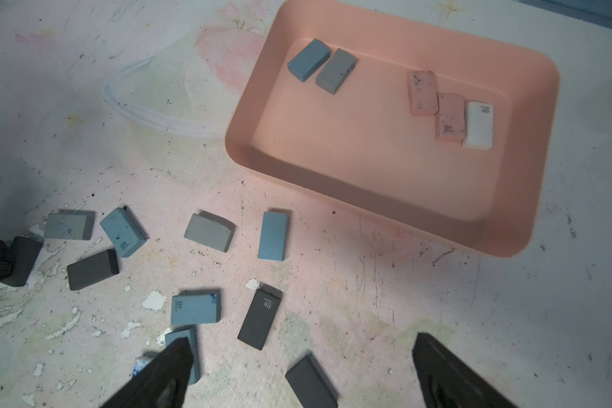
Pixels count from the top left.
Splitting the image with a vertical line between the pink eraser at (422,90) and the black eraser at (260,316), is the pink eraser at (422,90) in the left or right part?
Right.
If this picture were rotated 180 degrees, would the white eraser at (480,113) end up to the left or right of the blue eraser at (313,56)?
Left.
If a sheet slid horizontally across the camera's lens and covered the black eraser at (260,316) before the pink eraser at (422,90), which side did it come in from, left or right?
Left.
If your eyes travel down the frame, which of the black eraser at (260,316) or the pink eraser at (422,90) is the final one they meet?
The black eraser.
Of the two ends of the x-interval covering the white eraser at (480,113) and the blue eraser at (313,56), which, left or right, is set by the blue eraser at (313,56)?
Left.
